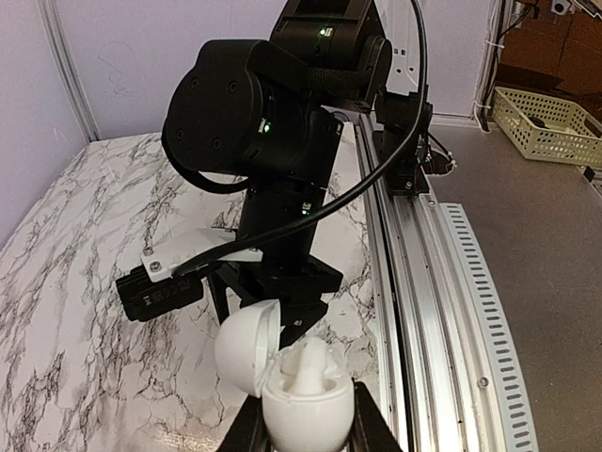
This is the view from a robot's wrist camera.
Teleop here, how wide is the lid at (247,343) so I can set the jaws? Approximately 0.017 metres.
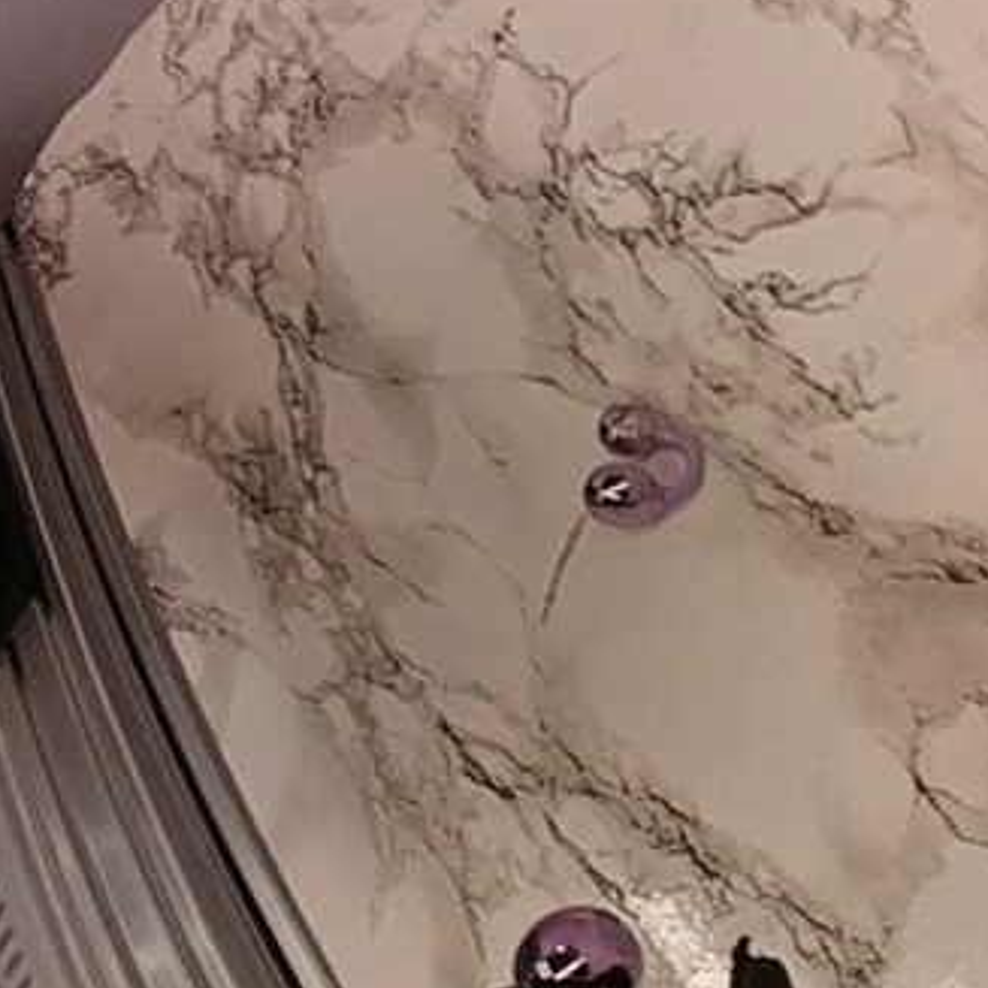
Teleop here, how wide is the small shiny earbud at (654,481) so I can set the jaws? Approximately 0.022 metres.
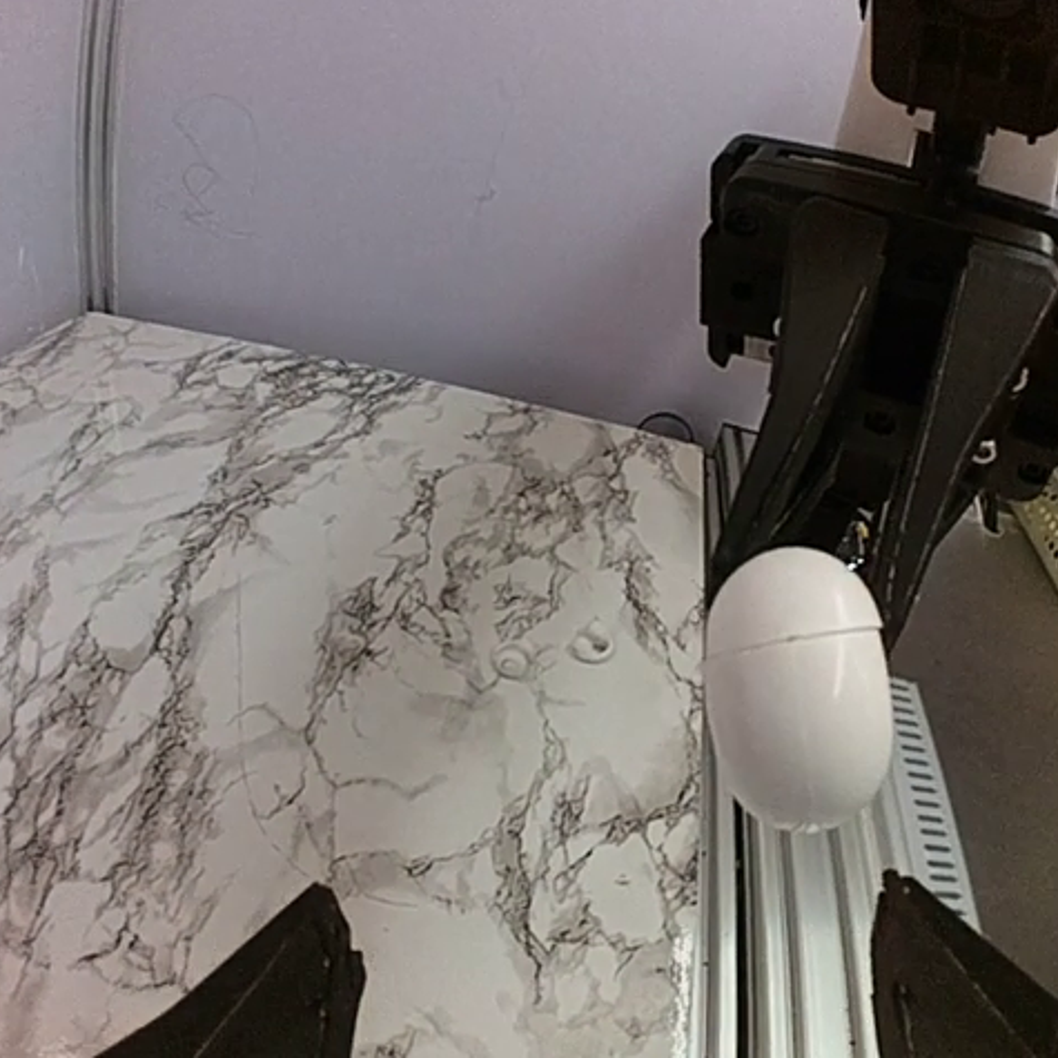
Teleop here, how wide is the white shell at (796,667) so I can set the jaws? Approximately 0.024 metres.
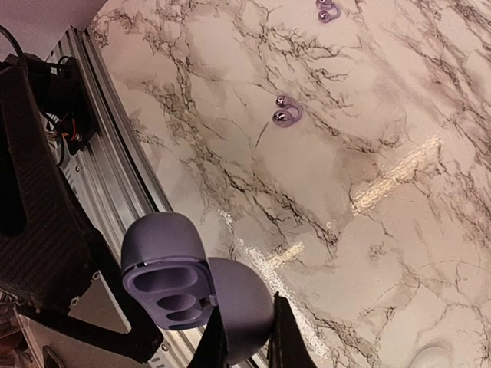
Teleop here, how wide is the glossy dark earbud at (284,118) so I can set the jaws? Approximately 0.022 metres.
